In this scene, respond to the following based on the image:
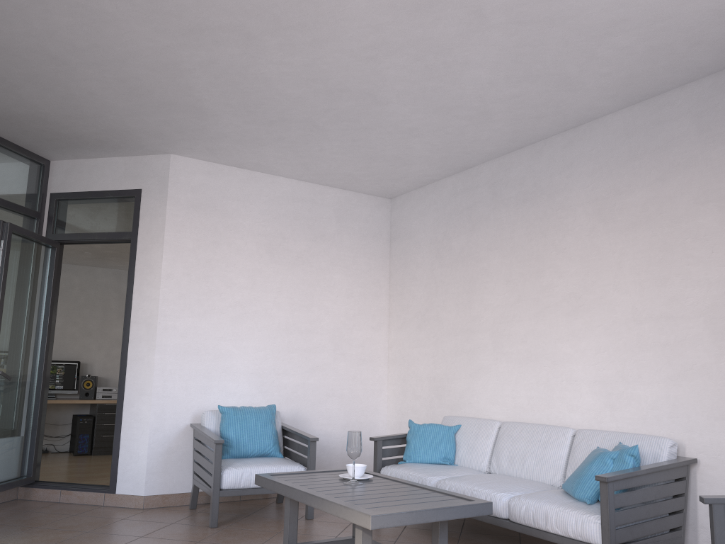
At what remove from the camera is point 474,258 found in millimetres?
5371

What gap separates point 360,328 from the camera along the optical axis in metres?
6.17

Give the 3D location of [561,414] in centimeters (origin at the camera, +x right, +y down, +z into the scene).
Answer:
(140, 100, 443)

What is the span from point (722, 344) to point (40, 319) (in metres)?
5.04

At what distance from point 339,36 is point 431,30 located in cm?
50

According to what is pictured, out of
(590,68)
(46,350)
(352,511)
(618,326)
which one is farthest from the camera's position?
(46,350)

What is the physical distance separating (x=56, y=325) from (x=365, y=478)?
7.08 meters

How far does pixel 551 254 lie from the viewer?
466 centimetres

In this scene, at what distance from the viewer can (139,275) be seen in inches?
206

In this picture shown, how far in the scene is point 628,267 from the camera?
4104 mm

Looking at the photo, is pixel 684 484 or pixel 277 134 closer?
pixel 684 484

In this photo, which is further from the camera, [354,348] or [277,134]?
[354,348]

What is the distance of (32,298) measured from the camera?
16.9 ft

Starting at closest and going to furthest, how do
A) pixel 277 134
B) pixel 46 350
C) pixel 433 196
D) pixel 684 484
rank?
pixel 684 484 < pixel 277 134 < pixel 46 350 < pixel 433 196

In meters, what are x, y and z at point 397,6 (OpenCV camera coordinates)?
(0.18, -1.34, 3.16)

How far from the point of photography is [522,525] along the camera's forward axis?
358cm

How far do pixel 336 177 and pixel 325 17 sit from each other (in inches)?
105

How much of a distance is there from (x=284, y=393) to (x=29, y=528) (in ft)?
7.20

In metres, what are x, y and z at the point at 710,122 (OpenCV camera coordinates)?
(2.08, -0.89, 3.75)

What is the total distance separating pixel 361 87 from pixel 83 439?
689 cm

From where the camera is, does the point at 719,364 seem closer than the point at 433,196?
Yes

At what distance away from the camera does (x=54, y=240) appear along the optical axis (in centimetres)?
548

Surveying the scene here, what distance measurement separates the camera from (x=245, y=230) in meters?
5.65
